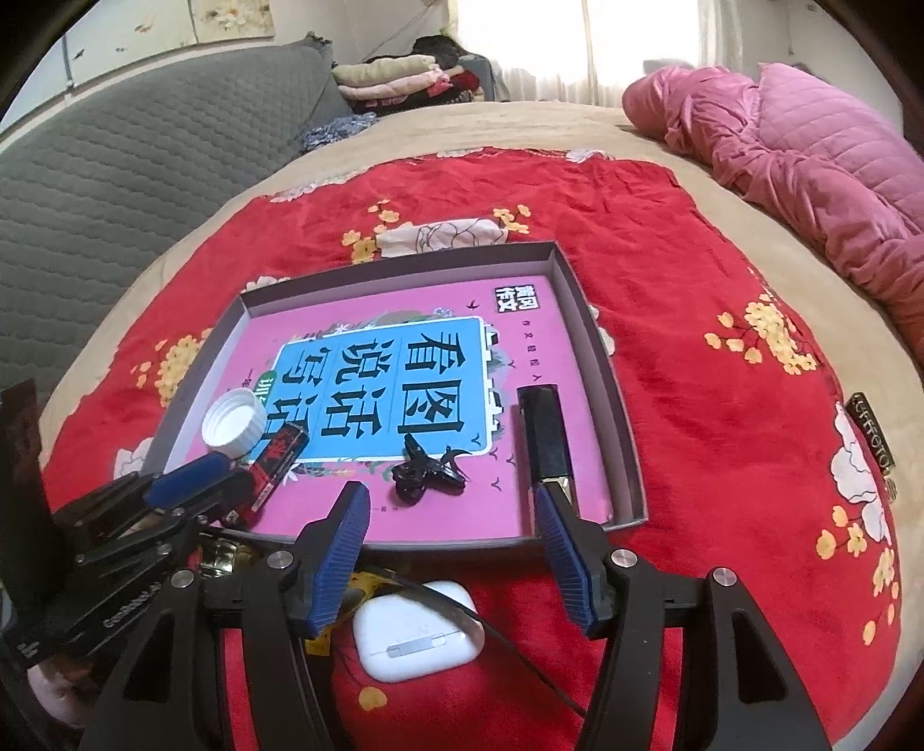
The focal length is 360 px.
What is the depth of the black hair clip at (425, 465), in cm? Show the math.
Physical span ≈ 3.3 cm
Opposite edges: (391, 473), (454, 460)
Span in the image = √((454 − 391)² + (473 − 460)²) = 64 px
Distance from the camera = focal length × physical span / span in the image = 360 × 3.3 / 64 = 18.6 cm
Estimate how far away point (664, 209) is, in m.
0.348
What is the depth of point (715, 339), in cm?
21.2
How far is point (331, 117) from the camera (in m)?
1.169
